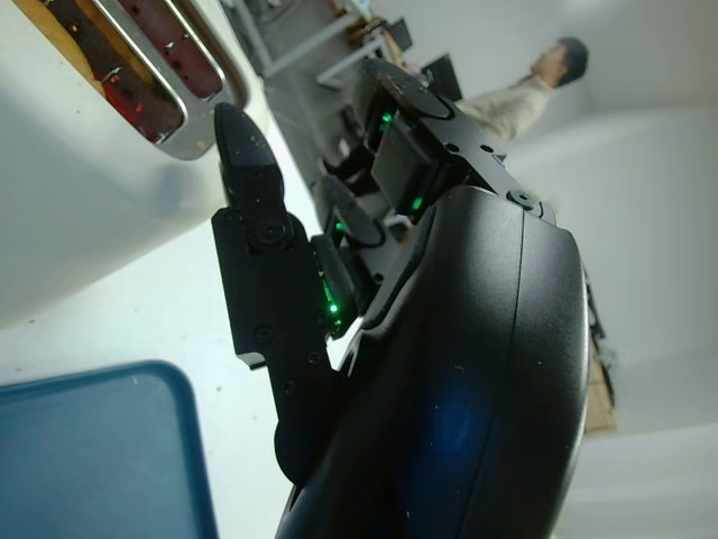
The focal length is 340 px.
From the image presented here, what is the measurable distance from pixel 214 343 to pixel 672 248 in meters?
3.42

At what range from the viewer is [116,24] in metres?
0.10

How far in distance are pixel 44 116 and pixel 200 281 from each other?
25.2cm

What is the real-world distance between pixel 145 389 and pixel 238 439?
0.10 metres

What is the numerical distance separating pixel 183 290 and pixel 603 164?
129.27 inches

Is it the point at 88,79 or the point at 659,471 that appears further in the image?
the point at 659,471

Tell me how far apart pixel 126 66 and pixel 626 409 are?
3.58m

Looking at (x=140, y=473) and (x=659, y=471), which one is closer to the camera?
(x=140, y=473)

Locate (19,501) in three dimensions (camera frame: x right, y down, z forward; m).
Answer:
(-0.163, 0.117, 0.158)

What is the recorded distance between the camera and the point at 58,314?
19.9cm

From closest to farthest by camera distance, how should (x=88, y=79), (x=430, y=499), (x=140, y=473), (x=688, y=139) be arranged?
(x=430, y=499) < (x=88, y=79) < (x=140, y=473) < (x=688, y=139)

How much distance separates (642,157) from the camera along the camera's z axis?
8.335 ft

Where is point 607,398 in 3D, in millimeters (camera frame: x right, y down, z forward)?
(1887, 972, 2452)

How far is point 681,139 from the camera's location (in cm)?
242.5

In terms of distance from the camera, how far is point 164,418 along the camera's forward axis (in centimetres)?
23.8

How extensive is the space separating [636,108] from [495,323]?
137.31 inches

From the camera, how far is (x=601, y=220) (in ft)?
8.83

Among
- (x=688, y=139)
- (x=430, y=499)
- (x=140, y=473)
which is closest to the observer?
(x=430, y=499)

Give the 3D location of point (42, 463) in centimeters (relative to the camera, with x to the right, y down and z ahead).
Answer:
(-16.1, 10.3, 17.1)

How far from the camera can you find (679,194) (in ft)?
8.13

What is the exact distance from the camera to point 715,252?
241.9 centimetres

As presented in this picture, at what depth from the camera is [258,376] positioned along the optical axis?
0.34 m

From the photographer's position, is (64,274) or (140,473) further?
(140,473)
